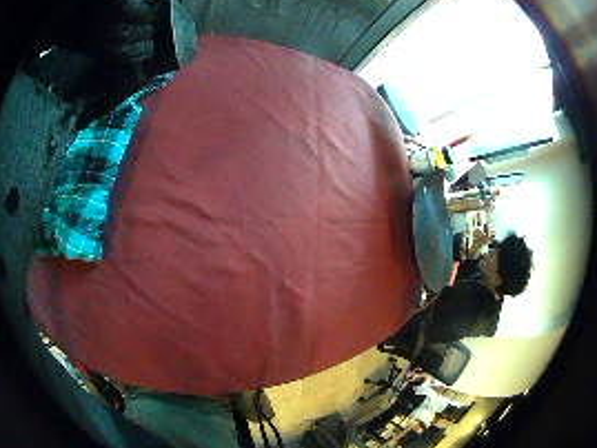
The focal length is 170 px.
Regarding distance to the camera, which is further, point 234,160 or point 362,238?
point 362,238

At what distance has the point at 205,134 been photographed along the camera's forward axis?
23.5 cm

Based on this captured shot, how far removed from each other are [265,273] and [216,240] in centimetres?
9.1

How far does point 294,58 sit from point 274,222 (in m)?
0.461

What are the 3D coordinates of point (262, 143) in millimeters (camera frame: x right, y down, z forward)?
(-63, -145, 280)

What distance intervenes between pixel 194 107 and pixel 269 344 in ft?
1.431

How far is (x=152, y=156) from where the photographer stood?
195mm

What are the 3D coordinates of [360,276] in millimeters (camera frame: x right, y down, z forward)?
(131, 113, 355)

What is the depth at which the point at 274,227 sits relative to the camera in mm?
280

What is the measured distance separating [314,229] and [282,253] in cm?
7.3

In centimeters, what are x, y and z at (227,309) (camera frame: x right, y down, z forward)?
(-10.4, 13.4, 23.8)

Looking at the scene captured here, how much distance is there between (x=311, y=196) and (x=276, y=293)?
18.2cm

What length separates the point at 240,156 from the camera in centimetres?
26.2

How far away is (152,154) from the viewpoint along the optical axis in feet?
0.639

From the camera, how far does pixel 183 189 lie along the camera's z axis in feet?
0.717

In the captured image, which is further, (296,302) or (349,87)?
(349,87)

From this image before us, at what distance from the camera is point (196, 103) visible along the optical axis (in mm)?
226

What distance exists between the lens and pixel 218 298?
234 millimetres

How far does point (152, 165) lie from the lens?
195mm

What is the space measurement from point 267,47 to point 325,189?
429mm

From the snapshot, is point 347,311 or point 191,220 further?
point 347,311
